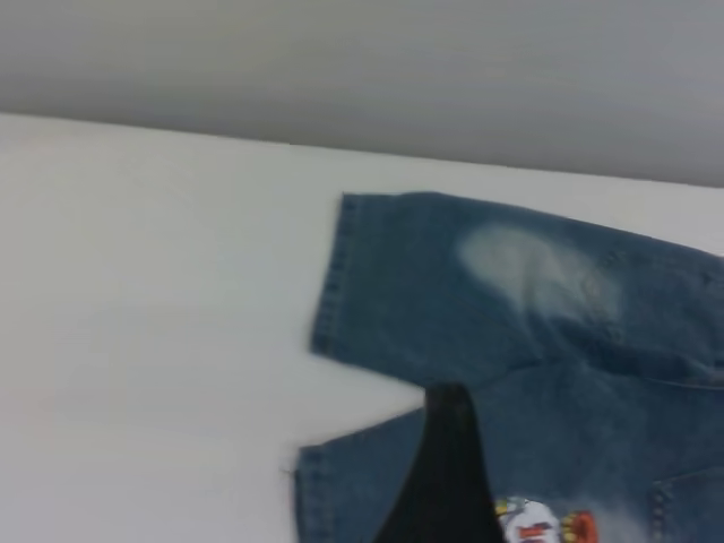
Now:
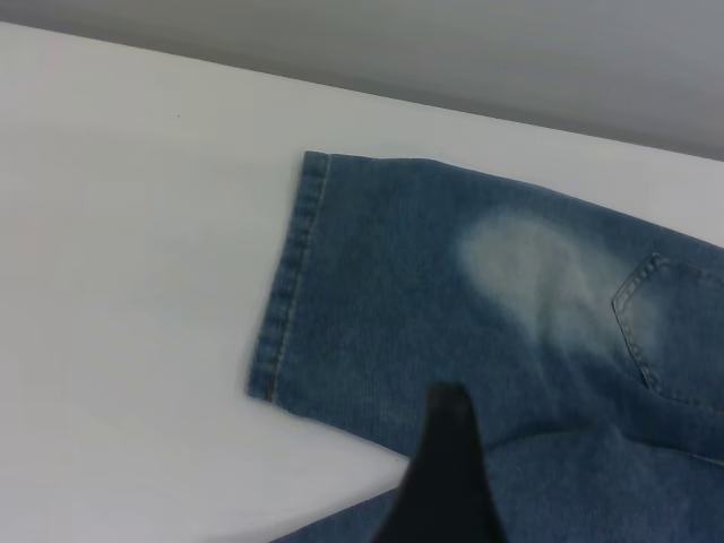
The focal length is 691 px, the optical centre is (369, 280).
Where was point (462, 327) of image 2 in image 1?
[464, 302]
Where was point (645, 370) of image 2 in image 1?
[610, 328]
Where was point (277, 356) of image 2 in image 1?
[330, 326]
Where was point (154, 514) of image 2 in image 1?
[254, 425]
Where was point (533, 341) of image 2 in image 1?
[520, 311]
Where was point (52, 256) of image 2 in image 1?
[175, 269]
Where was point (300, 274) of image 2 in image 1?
[343, 273]
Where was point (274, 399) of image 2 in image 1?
[330, 354]
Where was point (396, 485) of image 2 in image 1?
[422, 407]
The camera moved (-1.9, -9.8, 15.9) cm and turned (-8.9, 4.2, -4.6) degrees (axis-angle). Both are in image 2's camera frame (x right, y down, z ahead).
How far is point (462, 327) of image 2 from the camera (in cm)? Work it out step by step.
In image 1: (464, 302)
Lens distortion: small
Without the rotation = (464, 302) rotated by (8.9, -4.2, 4.6) degrees = (415, 200)
Shift in y = 200 - 327 = -127 px
Pixels from centre = 200 - 280 = -80 px
Depth = (focal length · move down - pixels from centre · move ahead) / shift = (691 · (-9.8) - (-80) · 15.9) / (-127) = (-6771.8 - (-1272)) / (-127) = -5499.8 / (-127) = 43.3 cm
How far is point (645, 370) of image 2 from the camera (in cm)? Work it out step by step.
In image 1: (610, 328)
Lens distortion: small
Without the rotation = (610, 328) rotated by (8.9, -4.2, 4.6) degrees = (554, 237)
Shift in y = 237 - 370 = -133 px
Pixels from centre = 237 - 280 = -43 px
Depth = (focal length · move down - pixels from centre · move ahead) / shift = (691 · (-9.8) - (-43) · 15.9) / (-133) = (-6771.8 - (-683.7)) / (-133) = -6088.1 / (-133) = 45.8 cm
